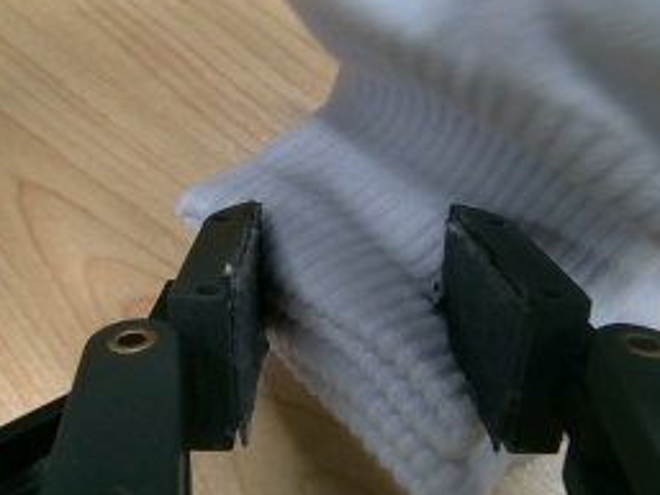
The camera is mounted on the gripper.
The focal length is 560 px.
**Give me the range from the camera to the spot at column 260, row 314. Round it.**
9cm

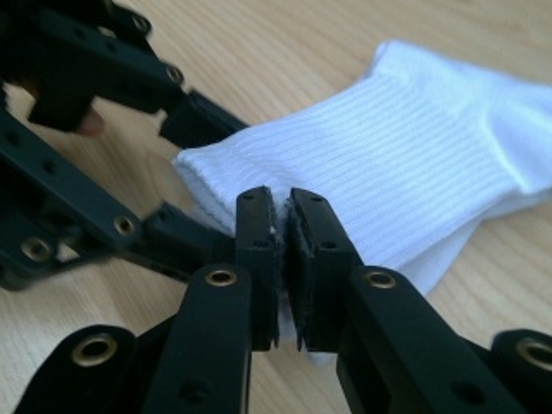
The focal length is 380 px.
**Give me the range from the camera to the spot at column 354, row 361. Round it.**
7cm

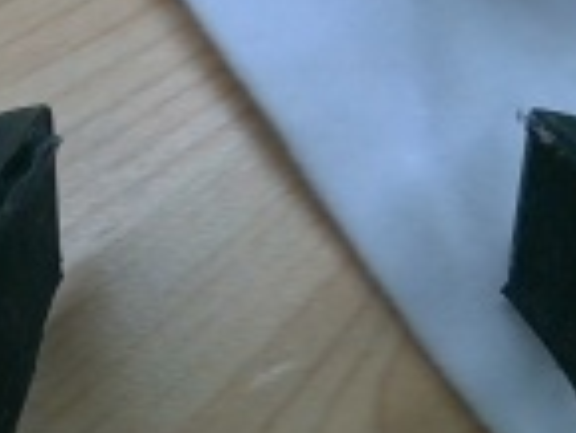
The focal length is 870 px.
**Give me the range from the camera to the spot at column 558, row 375. Round it.**
11cm

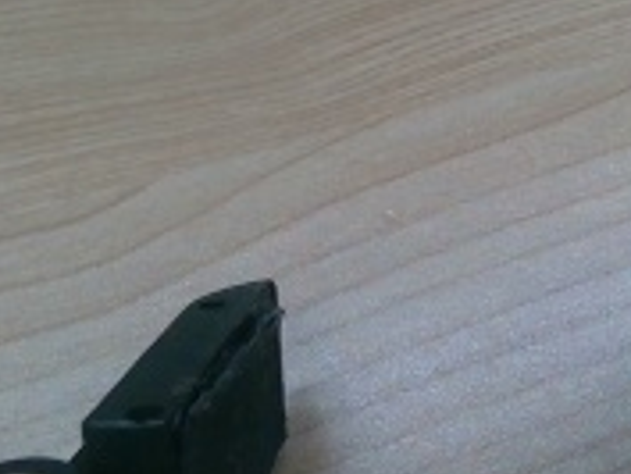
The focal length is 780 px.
**Give me the range from the camera to the spot at column 582, row 226. Round it.**
12cm

